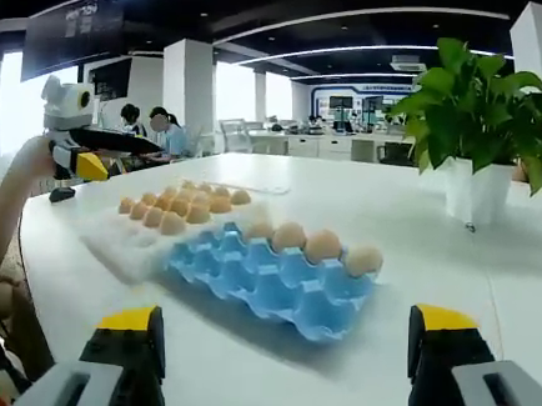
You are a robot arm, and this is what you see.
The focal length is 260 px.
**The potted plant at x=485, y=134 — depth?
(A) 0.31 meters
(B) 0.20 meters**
(A) 0.31 meters

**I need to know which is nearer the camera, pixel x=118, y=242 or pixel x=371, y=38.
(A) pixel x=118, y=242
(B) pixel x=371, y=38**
(A) pixel x=118, y=242

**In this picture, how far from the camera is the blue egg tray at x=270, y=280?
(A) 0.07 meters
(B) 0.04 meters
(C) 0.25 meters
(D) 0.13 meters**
(C) 0.25 meters

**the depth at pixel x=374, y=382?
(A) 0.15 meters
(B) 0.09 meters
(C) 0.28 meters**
(A) 0.15 meters

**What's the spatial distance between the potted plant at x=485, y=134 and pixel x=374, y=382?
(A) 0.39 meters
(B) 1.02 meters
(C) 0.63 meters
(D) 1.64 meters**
(A) 0.39 meters

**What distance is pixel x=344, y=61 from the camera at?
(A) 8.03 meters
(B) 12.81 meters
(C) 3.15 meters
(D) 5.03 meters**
(D) 5.03 meters

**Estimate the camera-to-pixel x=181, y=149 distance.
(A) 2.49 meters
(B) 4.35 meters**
(A) 2.49 meters

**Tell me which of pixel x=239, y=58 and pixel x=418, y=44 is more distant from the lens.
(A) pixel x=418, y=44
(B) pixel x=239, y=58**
(B) pixel x=239, y=58

